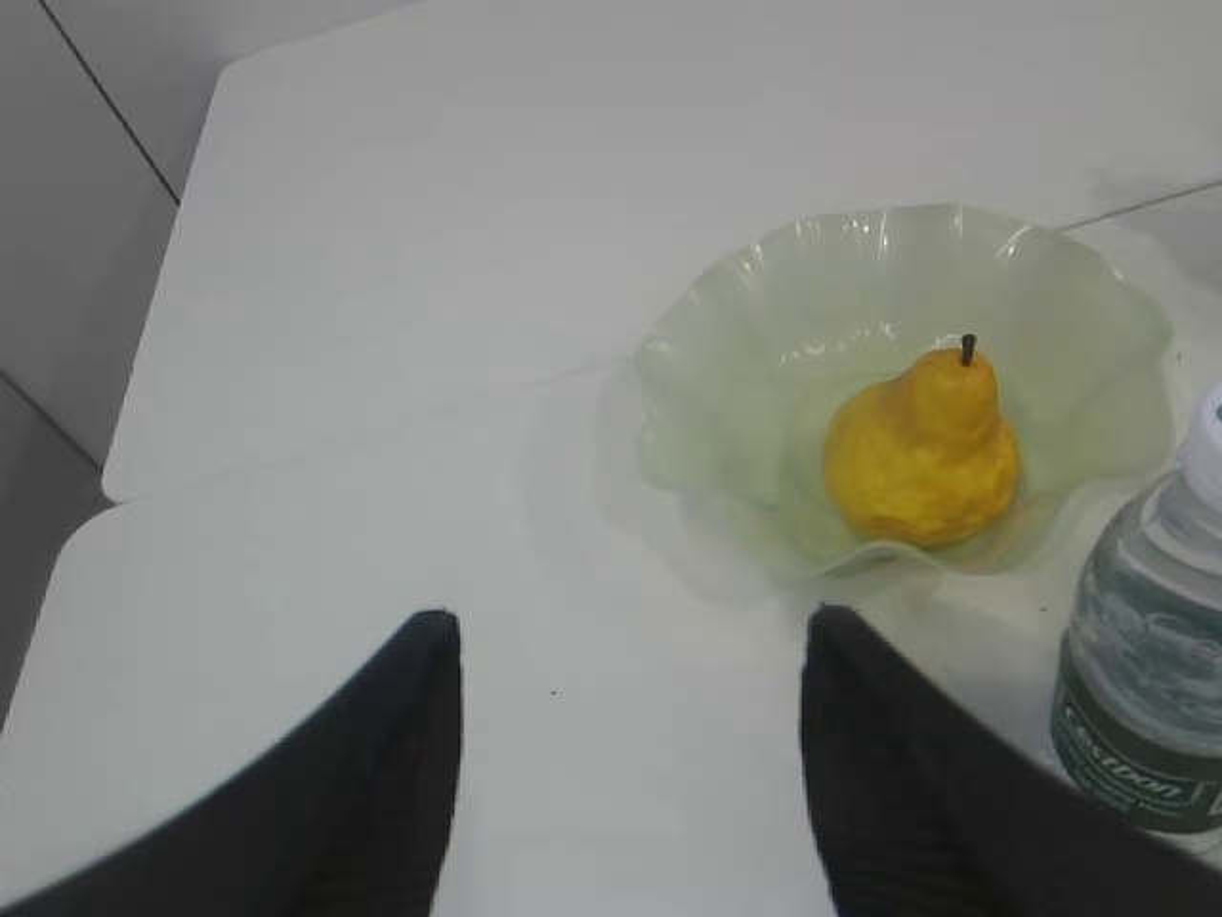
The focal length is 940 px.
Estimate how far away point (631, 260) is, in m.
0.575
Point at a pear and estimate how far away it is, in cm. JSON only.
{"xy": [921, 449], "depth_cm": 34.9}
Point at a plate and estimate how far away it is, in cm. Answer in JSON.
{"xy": [726, 365], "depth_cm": 45.7}
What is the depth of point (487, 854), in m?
0.349
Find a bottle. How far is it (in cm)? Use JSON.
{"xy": [1156, 652], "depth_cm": 23.1}
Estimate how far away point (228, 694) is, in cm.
42.6
